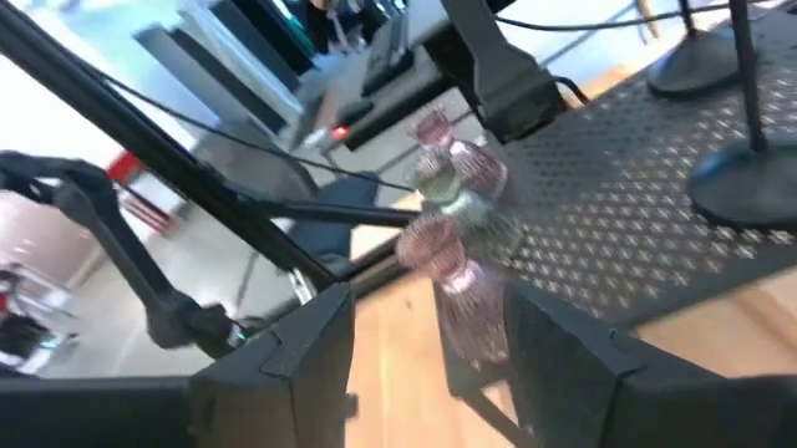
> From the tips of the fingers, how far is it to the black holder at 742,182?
0.228 metres
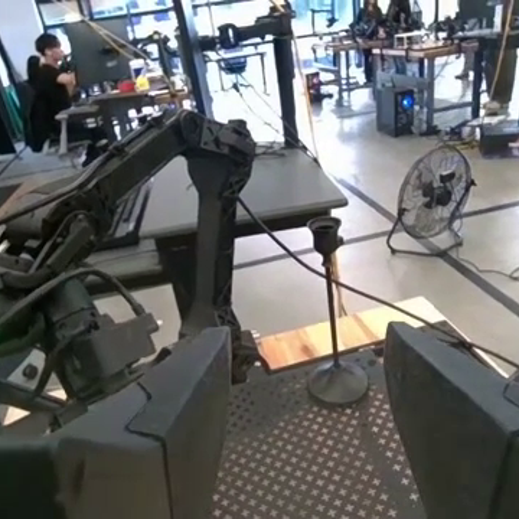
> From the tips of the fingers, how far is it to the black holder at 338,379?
0.429 metres
